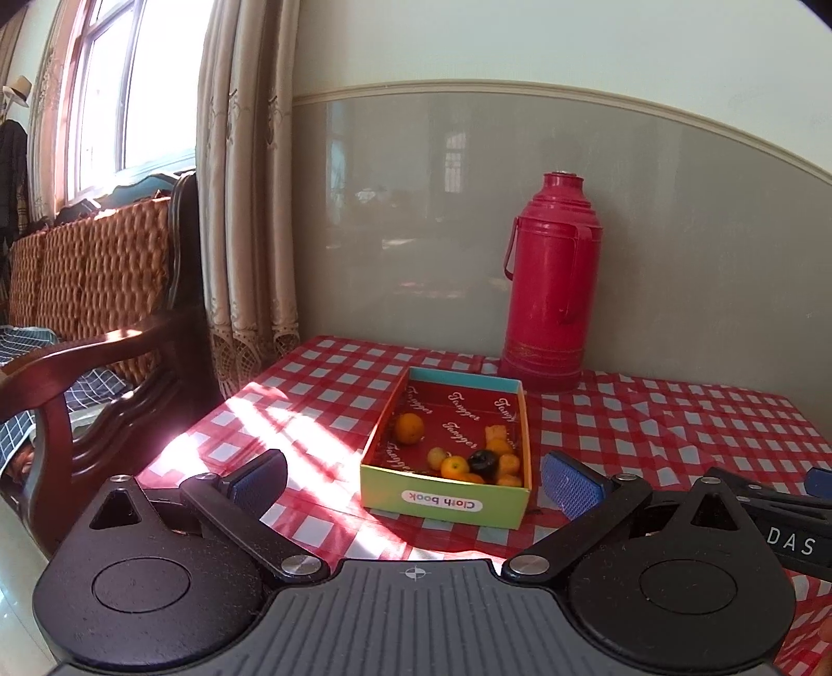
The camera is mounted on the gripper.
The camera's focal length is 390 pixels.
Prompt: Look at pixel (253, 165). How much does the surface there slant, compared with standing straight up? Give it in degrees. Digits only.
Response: 1

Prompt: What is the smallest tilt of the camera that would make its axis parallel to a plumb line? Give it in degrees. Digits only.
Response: 70

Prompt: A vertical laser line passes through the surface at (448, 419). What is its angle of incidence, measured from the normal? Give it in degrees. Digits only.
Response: 2

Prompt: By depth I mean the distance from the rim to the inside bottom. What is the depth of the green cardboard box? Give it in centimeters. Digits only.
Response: 5.3

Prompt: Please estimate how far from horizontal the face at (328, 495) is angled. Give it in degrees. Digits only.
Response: 0

